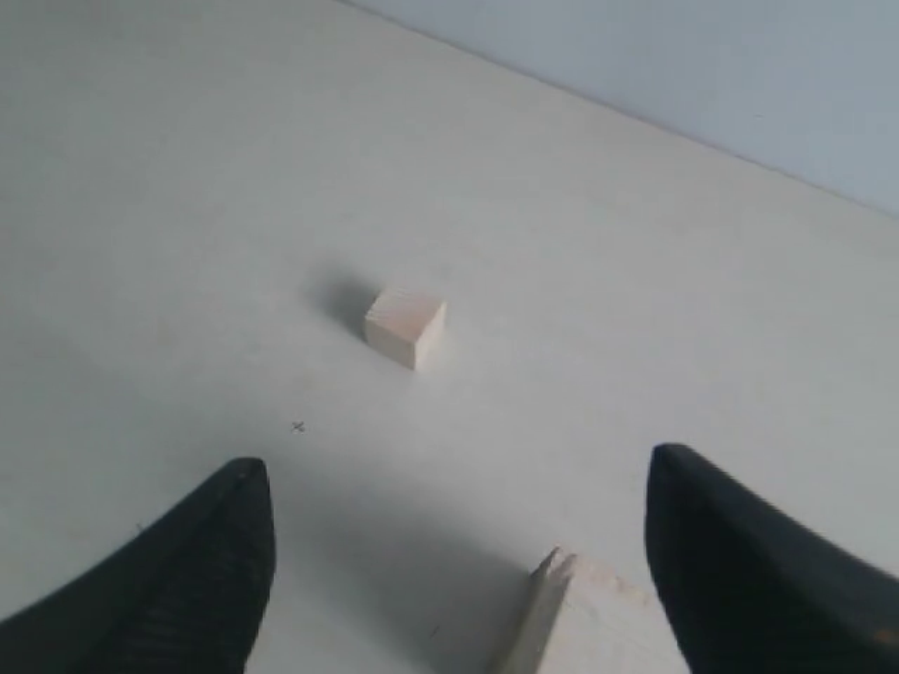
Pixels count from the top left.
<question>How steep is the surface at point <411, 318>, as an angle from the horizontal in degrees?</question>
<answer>2°.</answer>
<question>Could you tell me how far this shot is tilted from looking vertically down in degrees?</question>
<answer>29°.</answer>
